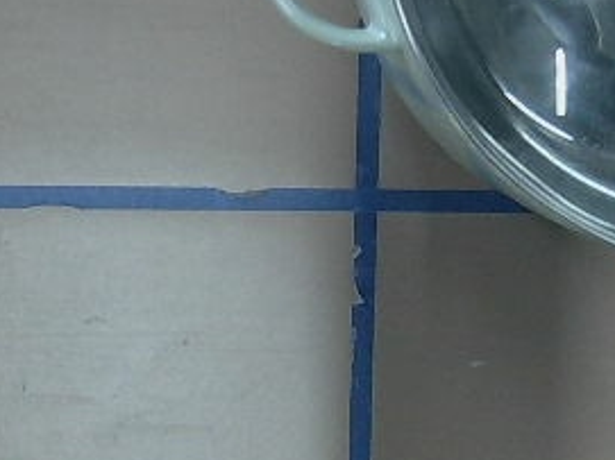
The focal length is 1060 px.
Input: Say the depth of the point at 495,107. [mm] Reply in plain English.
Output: The point at 495,107 is at a depth of 318 mm.
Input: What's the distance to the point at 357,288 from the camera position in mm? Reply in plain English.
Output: In this image, the depth of the point at 357,288 is roughly 462 mm.
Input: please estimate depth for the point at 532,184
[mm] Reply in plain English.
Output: The point at 532,184 is at a depth of 317 mm.
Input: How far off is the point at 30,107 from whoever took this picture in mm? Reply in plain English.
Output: The picture puts the point at 30,107 at a depth of 450 mm.
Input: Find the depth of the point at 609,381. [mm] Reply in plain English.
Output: As far as I can tell, the point at 609,381 is 468 mm from the camera.
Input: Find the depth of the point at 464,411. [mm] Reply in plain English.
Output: The distance between the camera and the point at 464,411 comes out to 472 mm.
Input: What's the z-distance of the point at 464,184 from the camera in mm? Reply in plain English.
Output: From where the picture was taken, the point at 464,184 is about 453 mm away.
